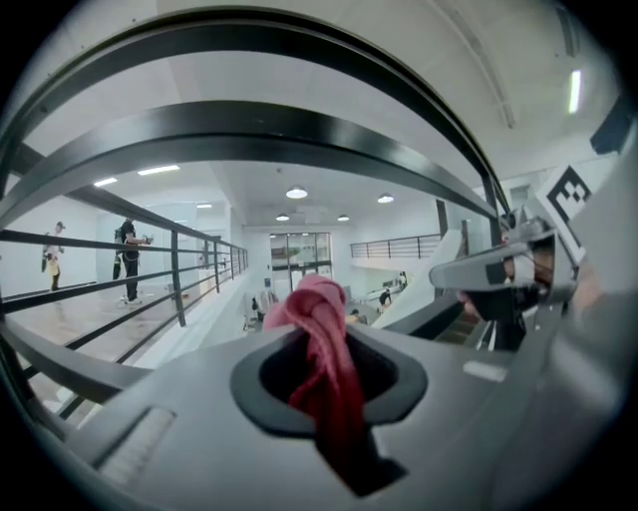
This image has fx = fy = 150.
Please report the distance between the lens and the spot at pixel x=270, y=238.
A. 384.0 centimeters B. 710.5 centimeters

B

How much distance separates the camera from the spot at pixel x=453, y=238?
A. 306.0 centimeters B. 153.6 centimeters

A

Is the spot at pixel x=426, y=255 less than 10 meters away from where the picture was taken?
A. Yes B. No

A

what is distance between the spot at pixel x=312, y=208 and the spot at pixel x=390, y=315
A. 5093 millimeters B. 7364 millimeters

A

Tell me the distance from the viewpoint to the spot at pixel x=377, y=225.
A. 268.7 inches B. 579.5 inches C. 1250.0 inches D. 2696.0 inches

A

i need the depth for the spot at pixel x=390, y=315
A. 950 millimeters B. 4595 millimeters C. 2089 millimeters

C

